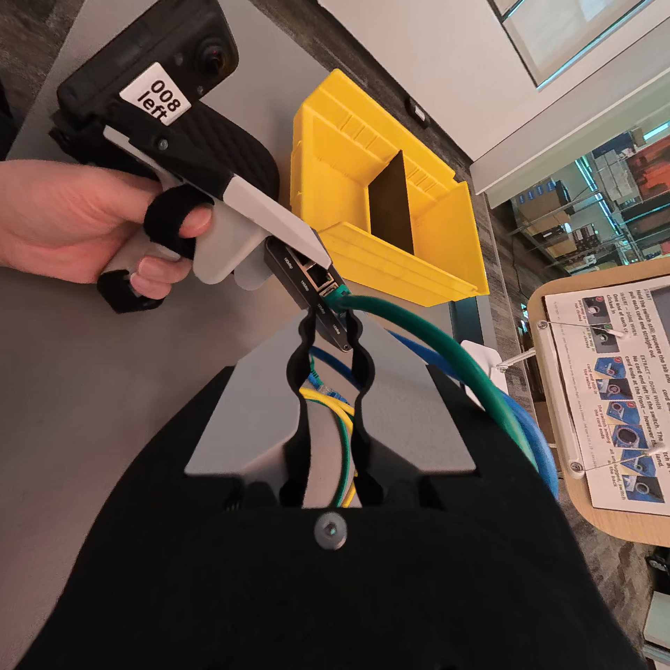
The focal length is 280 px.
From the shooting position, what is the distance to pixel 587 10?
80.95 inches

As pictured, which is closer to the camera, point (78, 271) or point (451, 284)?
point (78, 271)

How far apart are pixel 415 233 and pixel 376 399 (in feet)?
1.71

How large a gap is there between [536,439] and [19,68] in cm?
150.4

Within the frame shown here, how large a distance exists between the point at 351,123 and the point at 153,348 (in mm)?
366

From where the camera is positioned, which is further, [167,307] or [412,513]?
[167,307]

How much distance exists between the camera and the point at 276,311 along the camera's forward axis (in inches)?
12.24

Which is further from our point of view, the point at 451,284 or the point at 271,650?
the point at 451,284

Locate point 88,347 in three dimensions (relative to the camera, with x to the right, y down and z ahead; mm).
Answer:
(-181, 9, 206)

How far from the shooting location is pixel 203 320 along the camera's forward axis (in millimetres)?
261

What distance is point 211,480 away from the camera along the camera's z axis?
0.06 m

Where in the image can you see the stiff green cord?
(417,326)

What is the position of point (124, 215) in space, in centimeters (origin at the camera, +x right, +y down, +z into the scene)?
(-11.8, -6.7, 15.7)

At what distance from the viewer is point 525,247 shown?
3.66 metres

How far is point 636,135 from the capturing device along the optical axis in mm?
2421

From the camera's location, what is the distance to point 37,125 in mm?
222

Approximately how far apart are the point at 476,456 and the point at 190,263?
20.8 centimetres

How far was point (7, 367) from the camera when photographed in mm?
180
